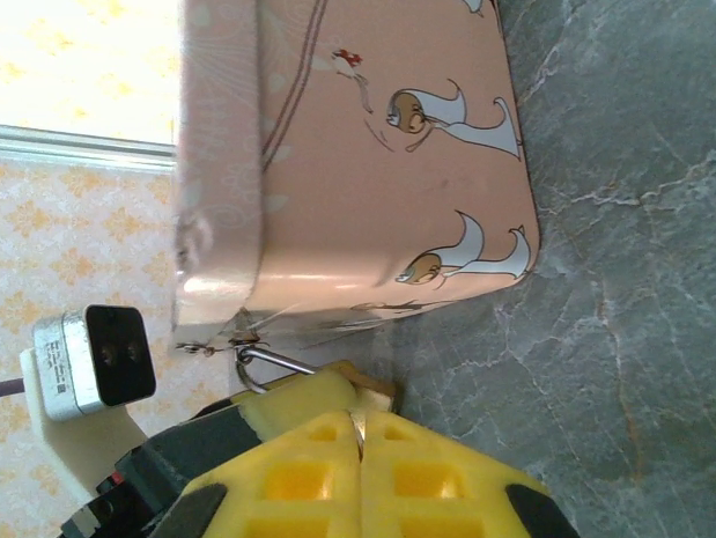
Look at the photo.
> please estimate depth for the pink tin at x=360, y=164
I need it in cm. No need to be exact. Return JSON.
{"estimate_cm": 9}
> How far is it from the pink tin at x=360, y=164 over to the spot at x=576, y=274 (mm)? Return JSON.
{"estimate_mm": 56}
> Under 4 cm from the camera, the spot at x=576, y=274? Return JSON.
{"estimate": false}
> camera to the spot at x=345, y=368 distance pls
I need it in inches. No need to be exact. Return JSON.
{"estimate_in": 8}
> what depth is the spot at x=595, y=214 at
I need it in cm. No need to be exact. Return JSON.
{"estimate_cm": 10}
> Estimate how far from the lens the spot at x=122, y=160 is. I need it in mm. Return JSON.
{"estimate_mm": 735}
